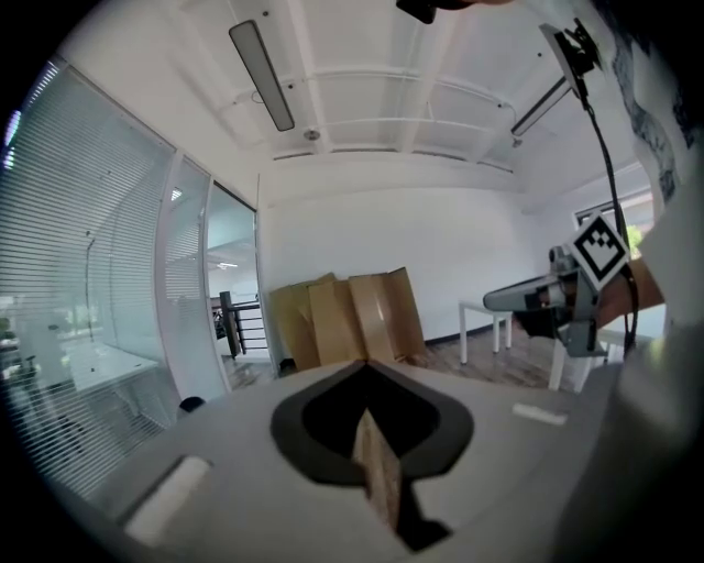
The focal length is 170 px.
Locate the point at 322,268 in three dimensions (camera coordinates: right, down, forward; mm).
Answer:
(-459, -132, 2157)

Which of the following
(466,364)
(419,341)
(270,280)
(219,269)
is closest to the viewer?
(466,364)

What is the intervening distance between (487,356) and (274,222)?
10.780 ft

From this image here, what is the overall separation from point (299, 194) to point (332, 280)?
4.728 feet

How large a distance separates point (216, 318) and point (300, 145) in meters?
4.429

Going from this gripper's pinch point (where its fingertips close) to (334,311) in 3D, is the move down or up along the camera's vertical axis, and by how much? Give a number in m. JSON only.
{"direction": "down", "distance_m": 0.325}

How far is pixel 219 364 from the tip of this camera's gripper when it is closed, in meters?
1.630

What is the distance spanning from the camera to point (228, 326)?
233.0cm

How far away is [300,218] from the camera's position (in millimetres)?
2216

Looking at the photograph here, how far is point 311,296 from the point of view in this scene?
6.182 feet

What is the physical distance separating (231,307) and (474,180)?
485.2 cm

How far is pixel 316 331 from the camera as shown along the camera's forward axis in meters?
1.742

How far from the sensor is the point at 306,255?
2167mm

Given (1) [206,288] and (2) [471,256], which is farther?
(2) [471,256]

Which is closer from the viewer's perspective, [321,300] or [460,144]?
[321,300]

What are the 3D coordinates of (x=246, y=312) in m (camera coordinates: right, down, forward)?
(-1.884, 0.583, 2.490)

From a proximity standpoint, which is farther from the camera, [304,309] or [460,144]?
[460,144]

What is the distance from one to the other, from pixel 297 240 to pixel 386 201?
137.8 cm

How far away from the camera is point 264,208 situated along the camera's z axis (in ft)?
7.092

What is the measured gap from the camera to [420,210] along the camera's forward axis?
2241mm

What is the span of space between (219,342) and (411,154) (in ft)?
18.640

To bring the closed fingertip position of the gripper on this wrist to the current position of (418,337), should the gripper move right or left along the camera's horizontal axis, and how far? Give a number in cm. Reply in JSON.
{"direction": "right", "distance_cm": 73.0}

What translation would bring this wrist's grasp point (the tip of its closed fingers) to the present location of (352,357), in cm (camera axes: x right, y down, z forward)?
(-6.3, 81.8, 160.5)

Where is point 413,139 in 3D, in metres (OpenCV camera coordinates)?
(0.857, -2.167, 2.043)

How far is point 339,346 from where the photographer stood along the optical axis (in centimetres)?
173.7

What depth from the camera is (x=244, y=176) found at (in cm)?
162.9

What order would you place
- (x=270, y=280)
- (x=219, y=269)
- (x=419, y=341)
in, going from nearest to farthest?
1. (x=419, y=341)
2. (x=270, y=280)
3. (x=219, y=269)
